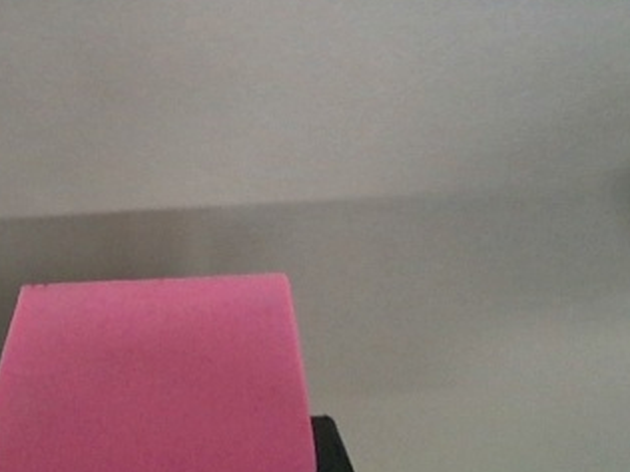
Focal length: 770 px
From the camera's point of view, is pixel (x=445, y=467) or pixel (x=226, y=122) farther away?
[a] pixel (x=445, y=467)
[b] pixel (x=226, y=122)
[a]
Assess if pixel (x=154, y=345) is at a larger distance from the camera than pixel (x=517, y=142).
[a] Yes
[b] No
[b]
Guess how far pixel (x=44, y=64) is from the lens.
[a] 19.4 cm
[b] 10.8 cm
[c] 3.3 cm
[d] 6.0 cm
[a]
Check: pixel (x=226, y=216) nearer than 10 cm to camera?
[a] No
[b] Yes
[a]
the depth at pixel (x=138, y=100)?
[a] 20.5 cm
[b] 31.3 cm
[a]
